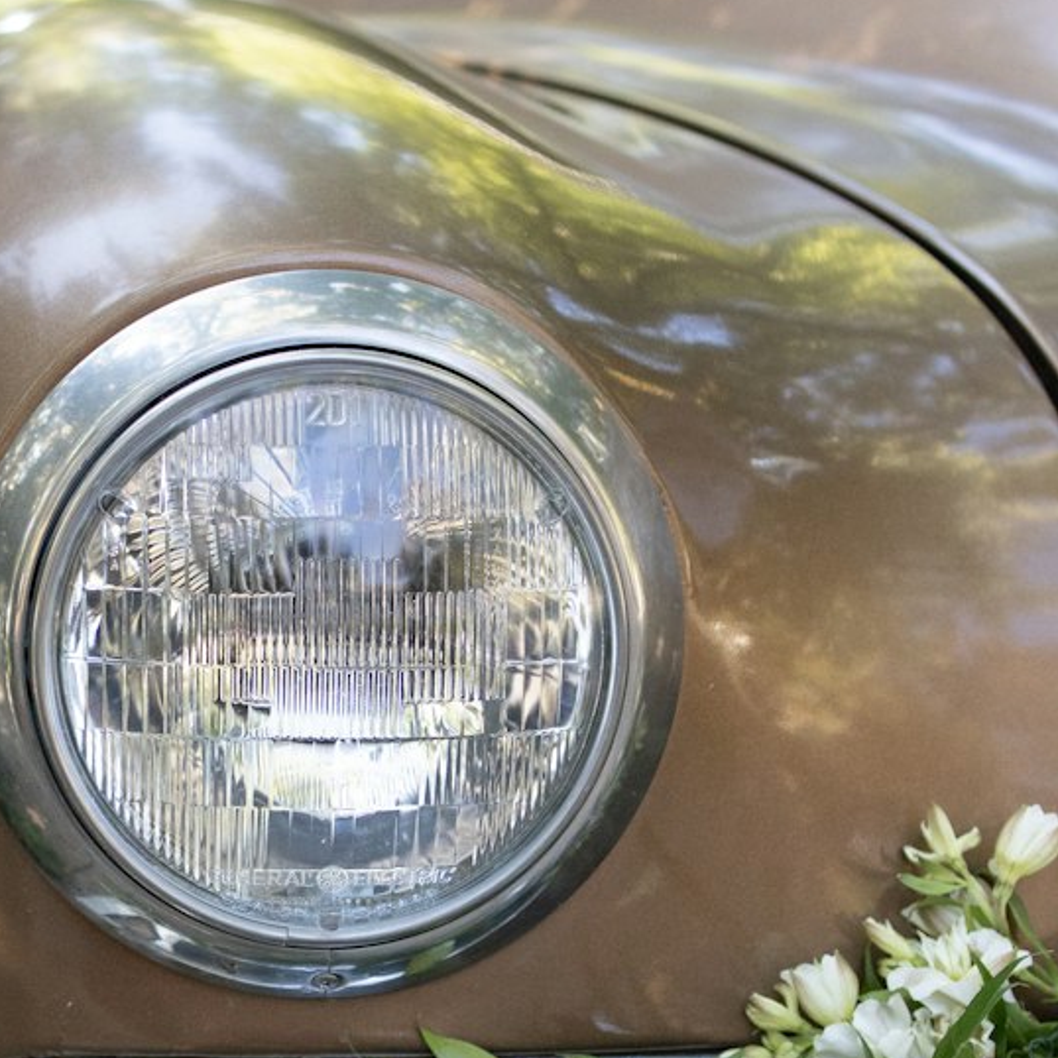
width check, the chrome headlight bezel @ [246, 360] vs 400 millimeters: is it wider No.
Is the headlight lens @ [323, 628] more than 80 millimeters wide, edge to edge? Yes.
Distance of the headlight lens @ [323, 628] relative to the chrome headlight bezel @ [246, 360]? 74 millimeters.
